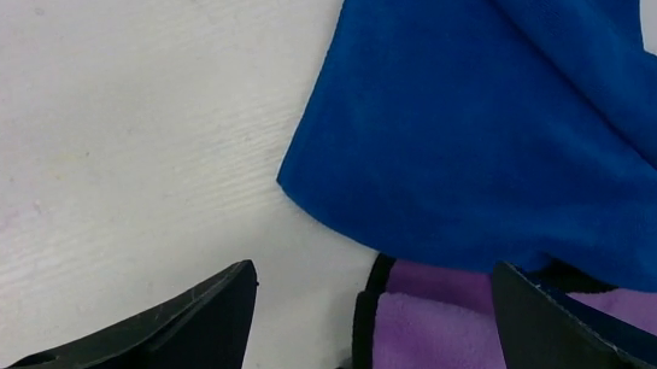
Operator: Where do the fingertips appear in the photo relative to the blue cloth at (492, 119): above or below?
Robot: below
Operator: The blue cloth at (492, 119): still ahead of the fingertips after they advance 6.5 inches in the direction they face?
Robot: no
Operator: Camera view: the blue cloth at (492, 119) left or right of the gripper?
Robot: right
